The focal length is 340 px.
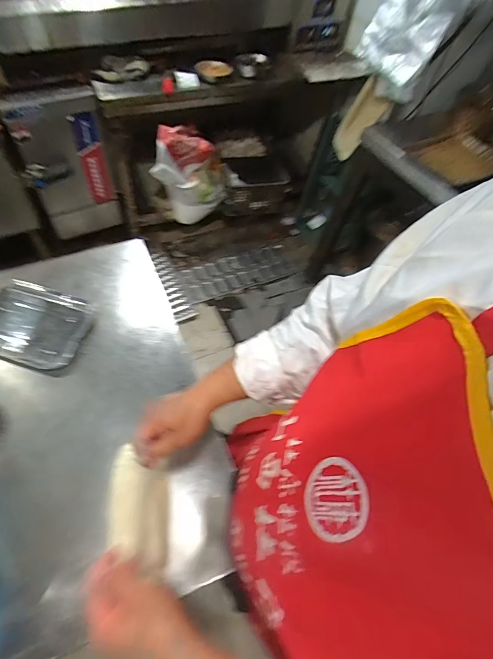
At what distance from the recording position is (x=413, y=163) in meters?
1.265

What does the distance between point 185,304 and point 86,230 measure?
2.321 ft

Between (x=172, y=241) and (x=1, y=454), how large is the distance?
1671 mm

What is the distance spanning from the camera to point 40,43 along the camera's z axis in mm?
1279

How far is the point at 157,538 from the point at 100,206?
172.4cm

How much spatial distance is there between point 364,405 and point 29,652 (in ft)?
1.939

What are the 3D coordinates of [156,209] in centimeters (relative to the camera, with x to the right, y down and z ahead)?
(-51.9, -67.6, 194.9)

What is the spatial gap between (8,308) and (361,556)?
85.2 cm

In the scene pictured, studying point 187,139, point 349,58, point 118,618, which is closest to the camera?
point 118,618

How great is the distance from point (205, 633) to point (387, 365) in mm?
1227

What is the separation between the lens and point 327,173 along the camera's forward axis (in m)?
1.877

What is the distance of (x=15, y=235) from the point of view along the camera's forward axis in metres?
1.518

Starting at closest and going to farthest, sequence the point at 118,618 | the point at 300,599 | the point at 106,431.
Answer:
the point at 300,599 < the point at 118,618 < the point at 106,431

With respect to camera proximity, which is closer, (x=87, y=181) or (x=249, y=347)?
(x=249, y=347)

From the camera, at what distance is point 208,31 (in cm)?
145.2

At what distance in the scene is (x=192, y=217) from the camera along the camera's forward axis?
1901 mm

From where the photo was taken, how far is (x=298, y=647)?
240mm

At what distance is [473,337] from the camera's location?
0.711 feet

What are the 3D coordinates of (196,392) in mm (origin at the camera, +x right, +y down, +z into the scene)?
(-67, 84, 442)

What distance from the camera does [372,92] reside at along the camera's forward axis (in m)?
1.359

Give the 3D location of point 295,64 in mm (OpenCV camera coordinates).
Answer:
(209, -1181, 1613)

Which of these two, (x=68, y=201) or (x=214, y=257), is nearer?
(x=68, y=201)
